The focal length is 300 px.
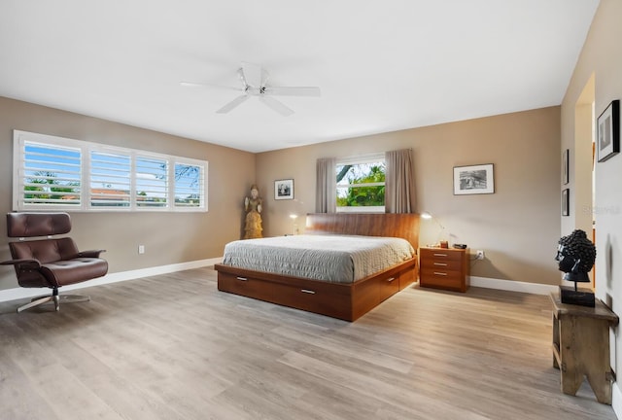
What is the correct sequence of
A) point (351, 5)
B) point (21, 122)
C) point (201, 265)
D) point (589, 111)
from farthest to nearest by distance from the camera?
point (201, 265) → point (21, 122) → point (589, 111) → point (351, 5)

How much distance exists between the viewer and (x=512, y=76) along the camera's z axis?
316 centimetres

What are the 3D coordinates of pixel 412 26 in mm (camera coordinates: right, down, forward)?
(797, -1437, 2320)

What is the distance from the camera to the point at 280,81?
3.28 m

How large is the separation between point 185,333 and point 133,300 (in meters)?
1.47

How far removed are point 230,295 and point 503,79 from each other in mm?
4170

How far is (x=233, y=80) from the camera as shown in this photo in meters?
3.28

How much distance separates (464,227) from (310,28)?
3.73m

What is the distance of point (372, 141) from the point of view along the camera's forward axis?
18.1ft

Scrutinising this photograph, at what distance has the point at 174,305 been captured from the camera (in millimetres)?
3518

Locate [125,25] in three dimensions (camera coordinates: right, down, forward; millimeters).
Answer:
(-1455, -1447, 2324)

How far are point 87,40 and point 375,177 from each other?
442 centimetres

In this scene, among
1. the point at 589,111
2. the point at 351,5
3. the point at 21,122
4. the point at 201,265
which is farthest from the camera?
the point at 201,265

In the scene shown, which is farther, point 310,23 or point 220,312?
point 220,312

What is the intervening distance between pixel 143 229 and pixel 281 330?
11.7 ft

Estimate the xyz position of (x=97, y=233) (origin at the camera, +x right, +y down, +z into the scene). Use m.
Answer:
(-3.28, 0.37, 4.55)

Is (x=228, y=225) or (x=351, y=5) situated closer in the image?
(x=351, y=5)

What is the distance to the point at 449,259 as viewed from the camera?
4.23m

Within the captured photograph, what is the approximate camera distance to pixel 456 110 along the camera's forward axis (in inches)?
165

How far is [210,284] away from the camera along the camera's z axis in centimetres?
455

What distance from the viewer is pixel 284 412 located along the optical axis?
1646 millimetres

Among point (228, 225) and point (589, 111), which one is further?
point (228, 225)

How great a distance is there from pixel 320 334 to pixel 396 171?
3.37 metres
